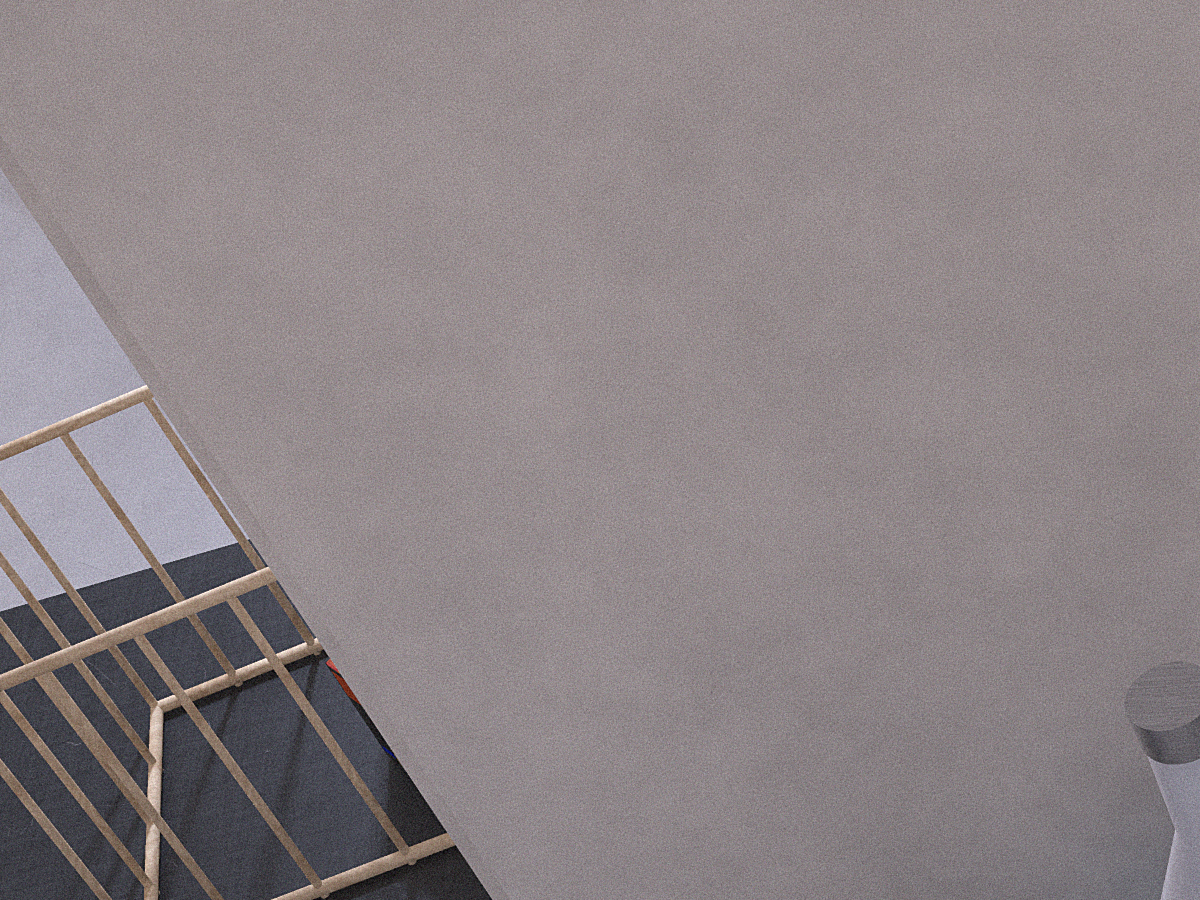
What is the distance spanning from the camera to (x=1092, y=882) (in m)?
1.16

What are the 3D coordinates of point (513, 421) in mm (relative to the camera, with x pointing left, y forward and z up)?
(29, 1012, 10)

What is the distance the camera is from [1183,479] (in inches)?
40.40

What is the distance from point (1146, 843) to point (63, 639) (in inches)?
26.65

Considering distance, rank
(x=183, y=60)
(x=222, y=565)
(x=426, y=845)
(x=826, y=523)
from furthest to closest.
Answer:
(x=222, y=565)
(x=426, y=845)
(x=826, y=523)
(x=183, y=60)

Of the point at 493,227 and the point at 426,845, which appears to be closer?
the point at 493,227

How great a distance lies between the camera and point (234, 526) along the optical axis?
162.8 centimetres

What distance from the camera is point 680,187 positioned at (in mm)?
950

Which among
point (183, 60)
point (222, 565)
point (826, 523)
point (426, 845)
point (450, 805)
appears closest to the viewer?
point (183, 60)

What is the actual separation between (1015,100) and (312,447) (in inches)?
10.45

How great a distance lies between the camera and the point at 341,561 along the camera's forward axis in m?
1.05

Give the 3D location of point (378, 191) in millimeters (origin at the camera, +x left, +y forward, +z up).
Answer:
(70, 952, 82)

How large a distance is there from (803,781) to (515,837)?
11.2 cm

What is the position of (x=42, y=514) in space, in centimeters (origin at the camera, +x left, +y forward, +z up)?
(57.3, 309.8, -6.6)

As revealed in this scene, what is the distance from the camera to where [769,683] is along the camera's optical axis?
3.575 feet

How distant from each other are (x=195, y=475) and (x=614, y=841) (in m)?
0.53

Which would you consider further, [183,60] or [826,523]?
[826,523]

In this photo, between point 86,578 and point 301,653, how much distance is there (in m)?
1.34

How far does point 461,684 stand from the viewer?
1091 millimetres

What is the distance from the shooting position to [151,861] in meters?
1.60

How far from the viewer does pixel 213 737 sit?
1.47 metres

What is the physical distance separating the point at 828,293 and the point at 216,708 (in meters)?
0.80
